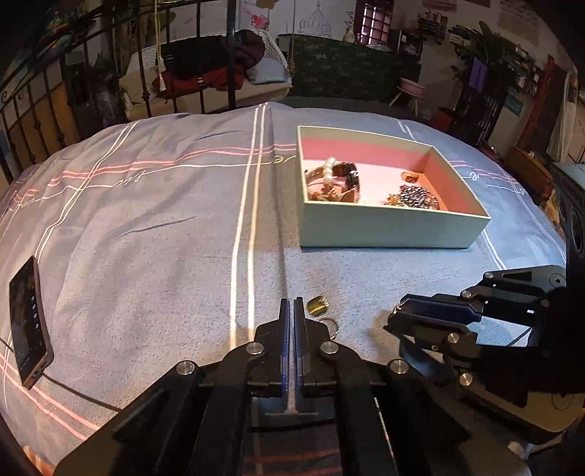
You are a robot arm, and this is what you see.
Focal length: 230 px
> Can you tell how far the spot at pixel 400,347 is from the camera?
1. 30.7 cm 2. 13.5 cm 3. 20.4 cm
2
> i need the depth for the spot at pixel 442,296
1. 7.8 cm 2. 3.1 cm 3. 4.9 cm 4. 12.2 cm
4
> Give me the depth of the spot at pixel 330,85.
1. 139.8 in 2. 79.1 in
2
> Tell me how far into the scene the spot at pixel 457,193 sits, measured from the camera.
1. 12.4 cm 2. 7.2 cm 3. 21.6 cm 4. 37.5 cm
3
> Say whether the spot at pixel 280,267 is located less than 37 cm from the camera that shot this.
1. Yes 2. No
1
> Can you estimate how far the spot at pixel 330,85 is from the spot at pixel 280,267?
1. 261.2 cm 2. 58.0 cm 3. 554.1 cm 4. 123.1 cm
1
